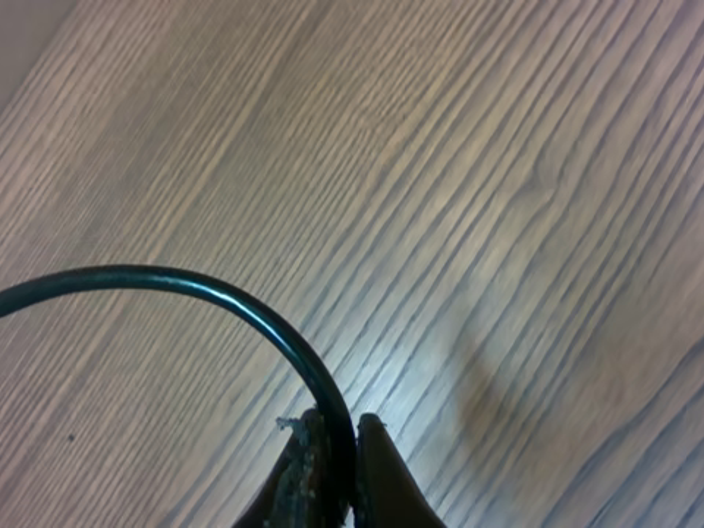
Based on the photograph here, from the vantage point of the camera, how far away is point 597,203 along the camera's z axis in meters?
0.191

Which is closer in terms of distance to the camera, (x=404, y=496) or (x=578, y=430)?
(x=404, y=496)

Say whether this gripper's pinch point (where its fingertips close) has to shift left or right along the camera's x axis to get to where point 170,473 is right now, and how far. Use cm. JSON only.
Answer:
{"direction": "left", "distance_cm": 8.5}

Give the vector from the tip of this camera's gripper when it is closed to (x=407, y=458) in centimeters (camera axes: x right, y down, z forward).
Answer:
(2.2, 4.5, 9.9)

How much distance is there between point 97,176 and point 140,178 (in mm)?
30

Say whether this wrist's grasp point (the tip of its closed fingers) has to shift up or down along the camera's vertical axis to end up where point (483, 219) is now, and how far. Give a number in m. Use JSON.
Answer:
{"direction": "up", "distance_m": 0.054}

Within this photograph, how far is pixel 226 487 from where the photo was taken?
21.3 centimetres

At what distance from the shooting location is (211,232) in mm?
242

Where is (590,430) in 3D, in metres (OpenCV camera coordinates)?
(0.089, 0.062, 0.177)

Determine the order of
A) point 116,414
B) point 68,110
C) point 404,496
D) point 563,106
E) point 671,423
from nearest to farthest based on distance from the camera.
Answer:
point 404,496 → point 671,423 → point 563,106 → point 116,414 → point 68,110

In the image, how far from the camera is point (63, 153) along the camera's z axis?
28.3 centimetres

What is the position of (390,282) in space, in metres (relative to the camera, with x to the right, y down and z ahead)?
(0.017, 0.008, 0.210)

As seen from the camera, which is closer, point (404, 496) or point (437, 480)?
point (404, 496)

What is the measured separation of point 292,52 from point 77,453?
234 mm

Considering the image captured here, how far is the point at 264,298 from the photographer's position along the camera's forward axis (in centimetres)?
22.6

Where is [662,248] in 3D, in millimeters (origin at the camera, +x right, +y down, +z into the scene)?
(120, -6, 182)

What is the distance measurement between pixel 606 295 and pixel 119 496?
23.7cm

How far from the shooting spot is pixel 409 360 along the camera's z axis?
0.201m

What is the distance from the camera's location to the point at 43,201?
28.0cm

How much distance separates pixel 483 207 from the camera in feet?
0.671

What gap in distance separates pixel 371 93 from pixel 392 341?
120 mm

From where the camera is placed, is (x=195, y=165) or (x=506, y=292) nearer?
(x=506, y=292)

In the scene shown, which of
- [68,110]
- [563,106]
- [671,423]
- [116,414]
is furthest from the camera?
[68,110]

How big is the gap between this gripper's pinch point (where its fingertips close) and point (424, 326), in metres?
0.112

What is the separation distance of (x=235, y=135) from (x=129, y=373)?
133 mm

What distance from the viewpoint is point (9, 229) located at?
0.284 m

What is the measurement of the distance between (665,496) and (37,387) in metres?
0.293
